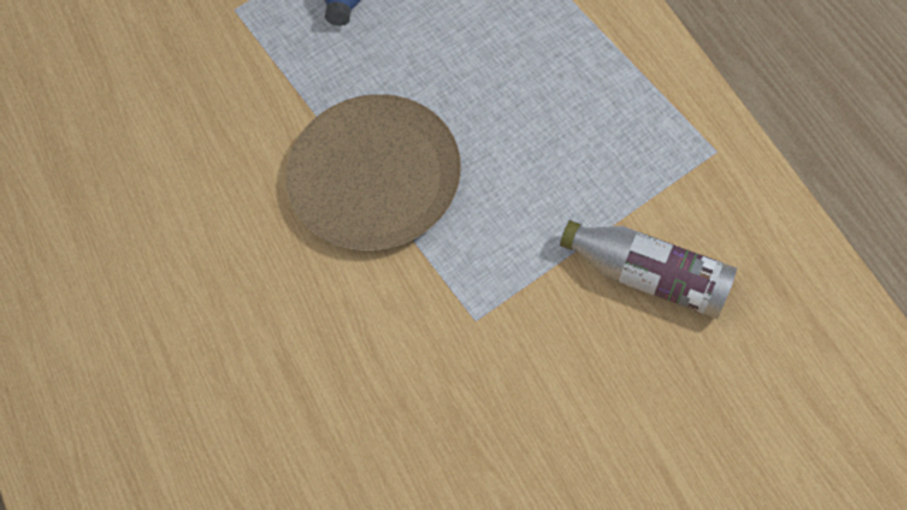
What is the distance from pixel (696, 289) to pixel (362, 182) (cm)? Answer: 39 centimeters
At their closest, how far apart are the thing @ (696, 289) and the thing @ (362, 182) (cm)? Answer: 13 centimeters
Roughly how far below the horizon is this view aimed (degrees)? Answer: 67°
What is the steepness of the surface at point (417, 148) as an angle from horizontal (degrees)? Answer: 0°
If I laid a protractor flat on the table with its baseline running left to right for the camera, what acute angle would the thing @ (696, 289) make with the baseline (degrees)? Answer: 24°
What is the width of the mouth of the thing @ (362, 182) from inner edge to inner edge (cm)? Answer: 19 centimeters
